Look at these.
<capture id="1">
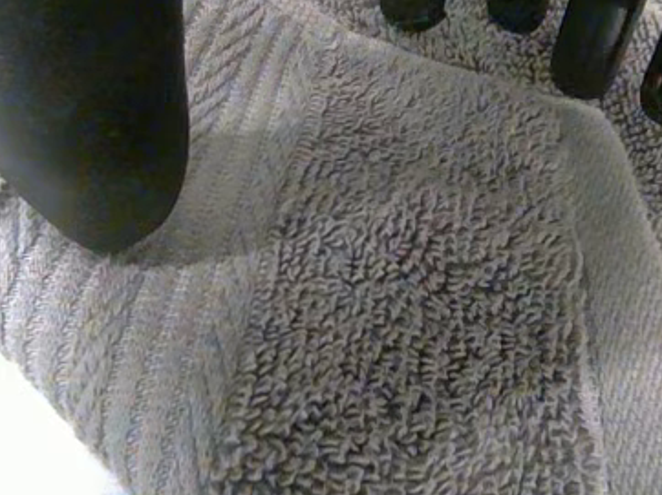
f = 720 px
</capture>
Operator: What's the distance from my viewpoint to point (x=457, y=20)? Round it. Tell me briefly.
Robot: Depth: 16 centimetres.
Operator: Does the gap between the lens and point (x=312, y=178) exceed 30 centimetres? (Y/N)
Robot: N
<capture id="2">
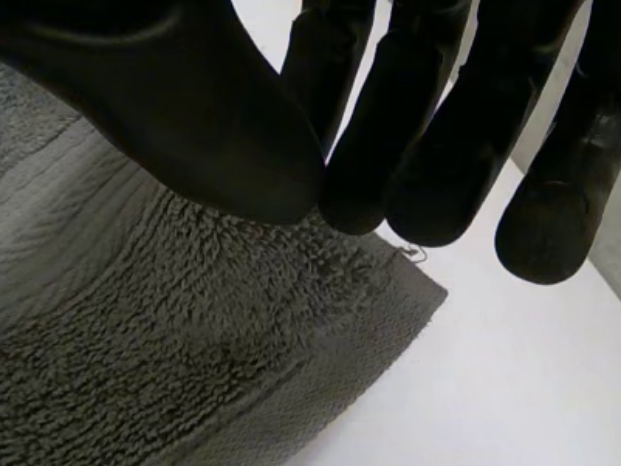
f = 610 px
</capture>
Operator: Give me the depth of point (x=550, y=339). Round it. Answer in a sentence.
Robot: The camera is 39 centimetres from point (x=550, y=339).
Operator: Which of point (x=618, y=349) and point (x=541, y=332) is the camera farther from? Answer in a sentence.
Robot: The more distant is point (x=618, y=349).
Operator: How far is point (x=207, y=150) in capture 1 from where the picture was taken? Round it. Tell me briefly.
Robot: Somewhere near 14 centimetres.
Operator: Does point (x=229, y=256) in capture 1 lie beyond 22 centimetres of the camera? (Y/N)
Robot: N
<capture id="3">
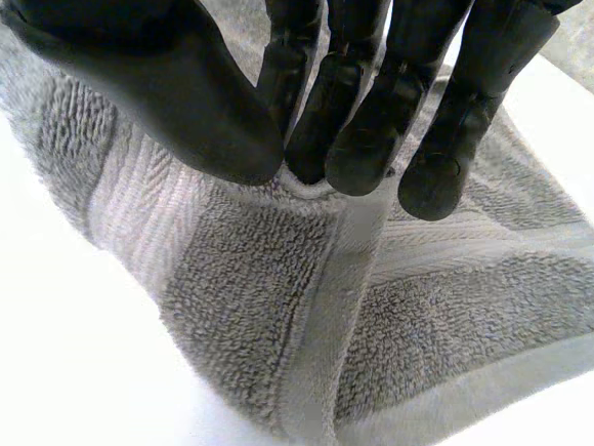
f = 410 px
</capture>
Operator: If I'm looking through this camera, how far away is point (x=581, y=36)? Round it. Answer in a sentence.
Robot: Its depth is about 52 centimetres.
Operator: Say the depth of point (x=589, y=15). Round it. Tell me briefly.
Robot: Depth: 50 centimetres.
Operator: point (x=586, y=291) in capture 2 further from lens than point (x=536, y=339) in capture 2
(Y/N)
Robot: Y
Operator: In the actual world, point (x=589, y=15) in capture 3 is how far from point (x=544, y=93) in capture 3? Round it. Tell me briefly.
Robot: Straight line: 14 centimetres.
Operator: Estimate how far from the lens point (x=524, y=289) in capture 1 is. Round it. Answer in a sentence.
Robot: I'd estimate 13 centimetres.
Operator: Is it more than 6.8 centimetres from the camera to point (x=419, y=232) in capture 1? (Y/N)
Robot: Y
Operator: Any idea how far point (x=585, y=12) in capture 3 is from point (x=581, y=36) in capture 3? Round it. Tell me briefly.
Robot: Approximately 3 centimetres.
